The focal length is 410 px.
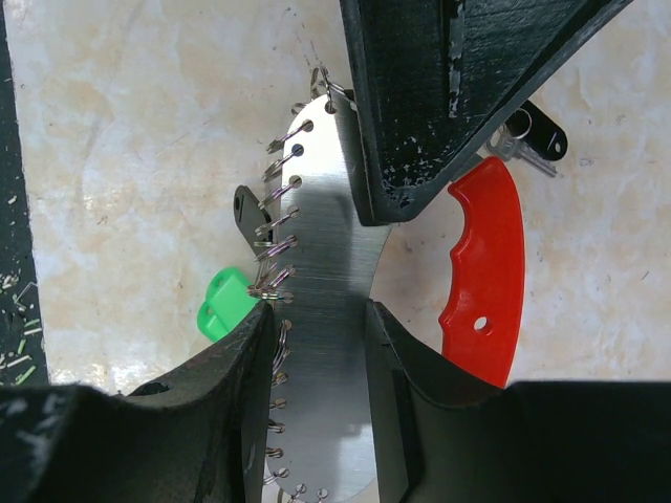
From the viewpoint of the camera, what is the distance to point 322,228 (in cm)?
14.0

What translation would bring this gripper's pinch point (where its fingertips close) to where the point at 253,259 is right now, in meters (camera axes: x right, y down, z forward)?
(-0.039, -0.018, 0.064)

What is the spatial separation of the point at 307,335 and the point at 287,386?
0.80 inches

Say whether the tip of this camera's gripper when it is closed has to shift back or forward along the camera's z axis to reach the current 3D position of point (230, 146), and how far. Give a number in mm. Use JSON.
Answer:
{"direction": "forward", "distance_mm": 57}

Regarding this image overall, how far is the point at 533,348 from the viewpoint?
0.848ft

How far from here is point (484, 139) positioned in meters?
0.104

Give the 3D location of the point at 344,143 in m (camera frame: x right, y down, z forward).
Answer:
(0.003, -0.037, 0.136)

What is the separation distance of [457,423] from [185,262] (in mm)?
181

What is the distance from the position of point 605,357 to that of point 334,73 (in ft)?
0.826

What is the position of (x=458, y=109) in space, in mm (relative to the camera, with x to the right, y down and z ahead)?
(30, -35, 100)

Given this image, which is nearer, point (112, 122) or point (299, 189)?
point (299, 189)

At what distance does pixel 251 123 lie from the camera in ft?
0.680

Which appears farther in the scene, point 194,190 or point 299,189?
point 194,190

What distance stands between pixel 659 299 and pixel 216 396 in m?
0.323

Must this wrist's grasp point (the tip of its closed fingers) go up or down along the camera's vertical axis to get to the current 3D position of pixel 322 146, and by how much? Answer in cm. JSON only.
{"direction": "up", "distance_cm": 5.6}

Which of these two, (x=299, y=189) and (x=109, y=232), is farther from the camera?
(x=109, y=232)

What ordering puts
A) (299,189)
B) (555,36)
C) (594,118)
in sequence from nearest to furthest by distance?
(555,36)
(299,189)
(594,118)

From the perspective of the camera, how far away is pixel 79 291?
7.67 inches

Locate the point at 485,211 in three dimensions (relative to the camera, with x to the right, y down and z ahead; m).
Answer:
(0.051, -0.015, 0.138)

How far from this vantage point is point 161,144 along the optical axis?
198 millimetres

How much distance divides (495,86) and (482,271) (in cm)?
6.6

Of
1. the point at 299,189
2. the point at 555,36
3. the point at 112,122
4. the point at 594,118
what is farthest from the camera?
the point at 594,118

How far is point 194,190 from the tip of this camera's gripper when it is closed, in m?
0.101

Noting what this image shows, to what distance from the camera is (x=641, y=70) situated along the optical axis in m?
0.261

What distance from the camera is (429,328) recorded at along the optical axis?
0.240m

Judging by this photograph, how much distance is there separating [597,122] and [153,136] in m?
0.261

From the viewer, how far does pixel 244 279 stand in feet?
0.655
